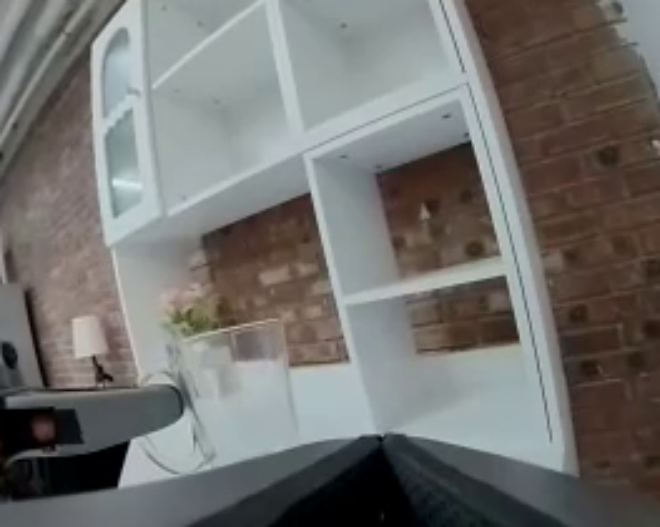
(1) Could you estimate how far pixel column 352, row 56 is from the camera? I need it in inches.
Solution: 32.3in.
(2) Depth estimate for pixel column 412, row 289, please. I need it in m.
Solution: 0.544m.
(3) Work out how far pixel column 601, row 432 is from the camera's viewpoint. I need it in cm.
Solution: 66.4cm.
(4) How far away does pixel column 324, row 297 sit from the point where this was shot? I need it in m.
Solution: 1.025m.
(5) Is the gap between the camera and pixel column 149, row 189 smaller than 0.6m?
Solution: No.
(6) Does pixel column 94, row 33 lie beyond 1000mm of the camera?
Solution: Yes.
